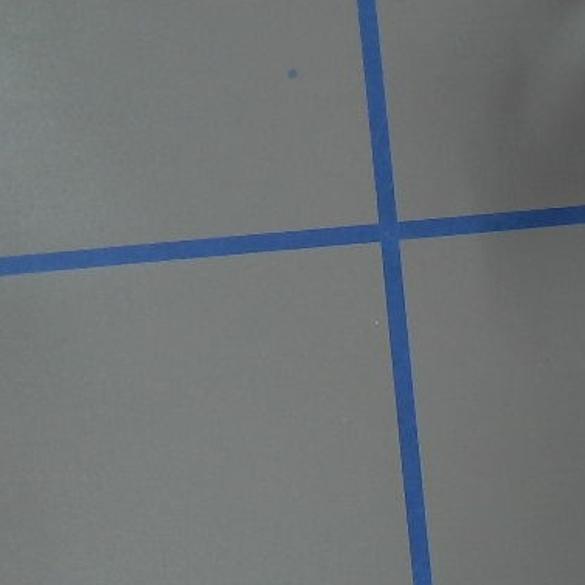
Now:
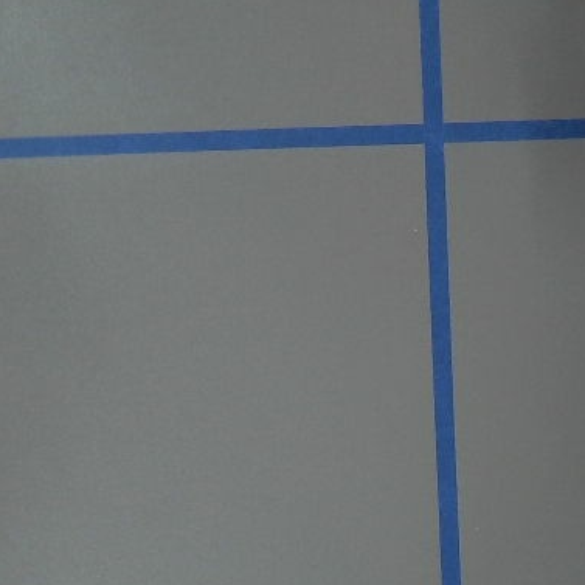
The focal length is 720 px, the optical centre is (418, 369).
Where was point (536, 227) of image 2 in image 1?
[491, 313]
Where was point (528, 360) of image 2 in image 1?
[492, 440]
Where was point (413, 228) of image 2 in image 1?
[374, 321]
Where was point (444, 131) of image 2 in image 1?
[398, 229]
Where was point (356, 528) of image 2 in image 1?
out of view
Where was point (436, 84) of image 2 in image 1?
[389, 186]
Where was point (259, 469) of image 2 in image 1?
[238, 561]
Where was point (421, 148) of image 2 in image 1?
[378, 246]
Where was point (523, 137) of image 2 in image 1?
[473, 230]
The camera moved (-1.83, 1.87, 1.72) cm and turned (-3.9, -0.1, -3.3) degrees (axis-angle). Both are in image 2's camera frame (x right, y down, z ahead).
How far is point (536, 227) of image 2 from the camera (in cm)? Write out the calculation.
In image 1: (491, 313)
Lens distortion: small
With the camera's turn undone = (491, 313) rotated by (3.9, 0.1, 3.3) degrees = (497, 268)
Parallax in y = 268 - 227 = 41 px
Pixels from centre = 268 - 369 = -101 px
Depth = (focal length * move down - pixels from centre * move ahead) / parallax = (720 * 1.87 - (-101) * 1.72) / 41 = (1346.4 - (-173.72)) / 41 = 1520.12 / 41 = 37.1 cm
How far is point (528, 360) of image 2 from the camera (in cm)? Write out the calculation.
In image 1: (492, 440)
Lens distortion: small
With the camera's turn undone = (492, 440) rotated by (3.9, 0.1, 3.3) degrees = (490, 395)
Parallax in x = 490 - 528 = -38 px
Pixels from centre = 490 - 418 = 72 px
Depth = (focal length * move right - pixels from centre * move ahead) / parallax = (720 * (-1.83) - 72 * 1.72) / (-38) = (-1317.6 - 123.84) / (-38) = -1441.44 / (-38) = 37.9 cm
